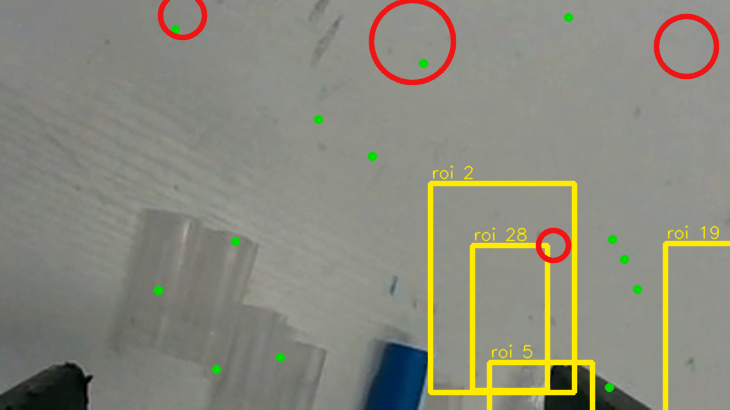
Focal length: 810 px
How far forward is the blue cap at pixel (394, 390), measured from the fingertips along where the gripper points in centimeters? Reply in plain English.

The axial distance from the jaws to the blue cap at pixel (394, 390) is 6.0 cm.

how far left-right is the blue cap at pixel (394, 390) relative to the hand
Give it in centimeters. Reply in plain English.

The TCP must translate sideways to align with the blue cap at pixel (394, 390), by 1.6 cm right.

